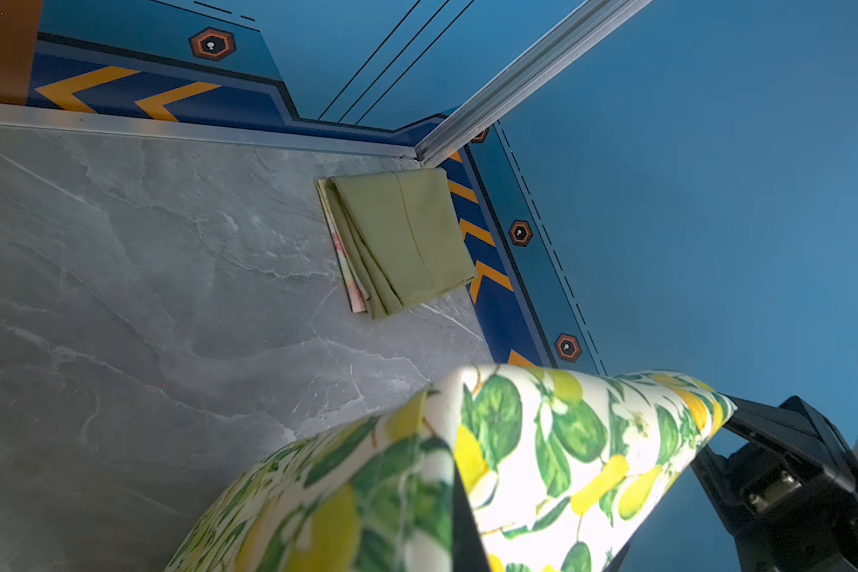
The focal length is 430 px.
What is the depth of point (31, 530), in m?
0.310
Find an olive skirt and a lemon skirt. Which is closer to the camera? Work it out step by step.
Olive skirt: pixel (410, 235), depth ≈ 65.4 cm
Lemon skirt: pixel (564, 458), depth ≈ 12.0 cm
Depths: 12.0 < 65.4
Answer: lemon skirt
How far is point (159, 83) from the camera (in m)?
0.473
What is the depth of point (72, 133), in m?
0.429
